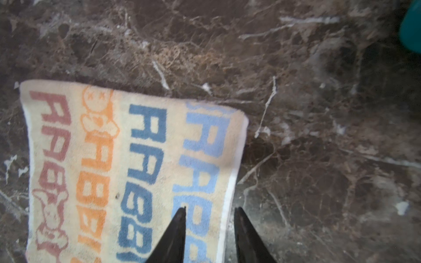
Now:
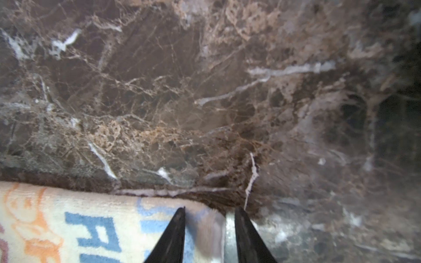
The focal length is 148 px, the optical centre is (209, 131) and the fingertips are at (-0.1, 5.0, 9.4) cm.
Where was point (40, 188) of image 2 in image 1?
[110, 88]
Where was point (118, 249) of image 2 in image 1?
[163, 139]
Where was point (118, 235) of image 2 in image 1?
[167, 124]
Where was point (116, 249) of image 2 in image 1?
[162, 139]
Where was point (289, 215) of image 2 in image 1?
[294, 124]
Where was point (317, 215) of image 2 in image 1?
[315, 125]
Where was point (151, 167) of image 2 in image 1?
[197, 82]
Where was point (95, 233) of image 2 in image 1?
[148, 124]
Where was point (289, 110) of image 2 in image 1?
[305, 48]
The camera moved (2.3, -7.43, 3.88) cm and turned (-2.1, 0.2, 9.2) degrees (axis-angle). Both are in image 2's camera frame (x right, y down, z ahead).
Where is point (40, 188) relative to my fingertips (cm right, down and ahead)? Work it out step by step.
In image 1: (110, 88)
Lens distortion: small
Corrected for the turn = (110, 88) rotated by (2.1, -0.2, -9.2) degrees = (102, 99)
Parallax in y = 99 - 188 = -89 px
Pixels from centre = 99 - 131 = -32 px
Depth = (focal length * move down - pixels from centre * move ahead) / parallax = (148 * (-7.43) - (-32) * 3.88) / (-89) = (-1099.64 - (-124.16)) / (-89) = -975.48 / (-89) = 11.0 cm
Right of the camera: about -12.6 cm
Down from the camera: about 4.0 cm
Offset = (right, down, depth) - fingertips = (-12.6, 4.0, 11.0) - (-0.1, 5.0, 9.4) = (-12.5, -1.0, 1.6) cm
Between the fingers? no
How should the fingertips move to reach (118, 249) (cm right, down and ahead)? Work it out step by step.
In image 1: (163, 139)
Lens distortion: small
Corrected for the turn = (163, 139) rotated by (2.1, -0.2, -9.2) degrees = (164, 141)
Parallax in y = 141 - 249 = -108 px
Pixels from centre = 141 - 131 = 10 px
Depth = (focal length * move down - pixels from centre * move ahead) / parallax = (148 * (-7.43) - 10 * 3.88) / (-108) = (-1099.64 - 38.8) / (-108) = -1138.44 / (-108) = 10.5 cm
Right of the camera: about -6.5 cm
Down from the camera: about 7.9 cm
Offset = (right, down, depth) - fingertips = (-6.5, 7.9, 10.5) - (-0.1, 5.0, 9.4) = (-6.4, 2.9, 1.1) cm
Between the fingers? no
